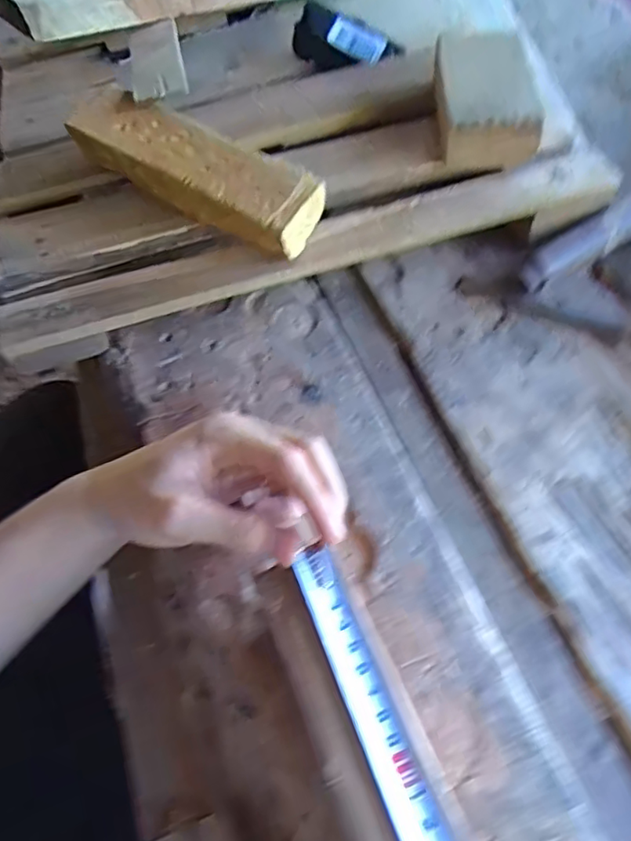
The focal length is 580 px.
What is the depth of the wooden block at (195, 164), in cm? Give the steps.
Endpoints: (70, 116), (316, 227)
Physical span ~ 20.2 cm
Apparent span = sqrt((316 - 70)**2 + (227 - 116)**2) = 270 px
Distance = focal length * physical span / apparent span = 580 * 20.2 / 270 = 43.4 cm
